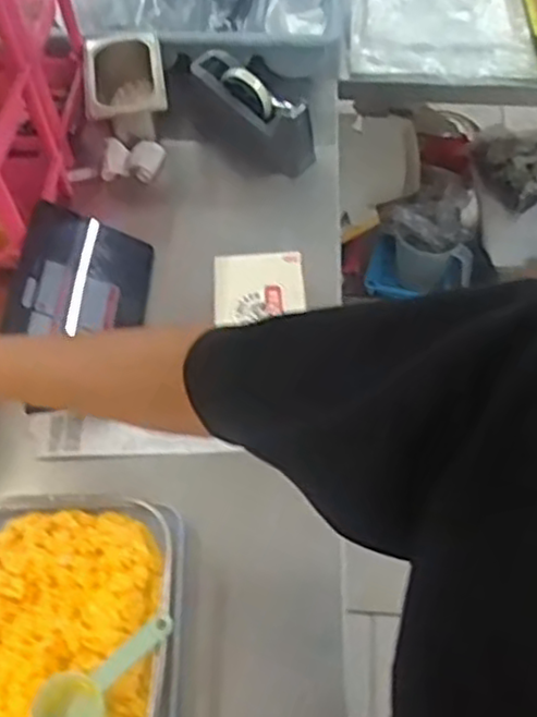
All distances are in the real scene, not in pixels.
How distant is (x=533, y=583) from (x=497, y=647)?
57 millimetres

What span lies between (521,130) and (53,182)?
45.41 inches

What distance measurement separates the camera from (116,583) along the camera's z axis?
731mm

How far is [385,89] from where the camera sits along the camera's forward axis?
1227mm

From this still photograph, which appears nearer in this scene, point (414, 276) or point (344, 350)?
point (344, 350)

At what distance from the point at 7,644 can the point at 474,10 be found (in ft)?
3.673

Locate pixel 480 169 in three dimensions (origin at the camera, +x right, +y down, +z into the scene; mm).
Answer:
(448, -399, 1527)

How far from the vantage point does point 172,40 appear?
1.121 meters

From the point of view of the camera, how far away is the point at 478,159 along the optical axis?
1.529 meters

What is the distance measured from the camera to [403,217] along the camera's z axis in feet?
5.362

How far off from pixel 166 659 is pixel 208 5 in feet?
3.483

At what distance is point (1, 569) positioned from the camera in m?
0.755

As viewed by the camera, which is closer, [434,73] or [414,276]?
[434,73]

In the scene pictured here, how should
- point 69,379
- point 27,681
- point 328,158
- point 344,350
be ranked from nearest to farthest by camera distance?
1. point 344,350
2. point 69,379
3. point 27,681
4. point 328,158

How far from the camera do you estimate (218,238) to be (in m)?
1.115

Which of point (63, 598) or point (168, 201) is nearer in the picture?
point (63, 598)

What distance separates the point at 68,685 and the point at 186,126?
30.54 inches

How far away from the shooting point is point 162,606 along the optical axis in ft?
2.332

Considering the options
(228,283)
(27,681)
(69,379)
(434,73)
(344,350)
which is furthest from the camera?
(434,73)

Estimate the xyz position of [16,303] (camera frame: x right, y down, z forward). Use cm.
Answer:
(-29.0, -6.4, 85.7)

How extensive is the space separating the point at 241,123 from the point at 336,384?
764 mm

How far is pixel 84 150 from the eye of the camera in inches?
44.34

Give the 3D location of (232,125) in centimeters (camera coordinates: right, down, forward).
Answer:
(-5.3, -34.2, 106.9)
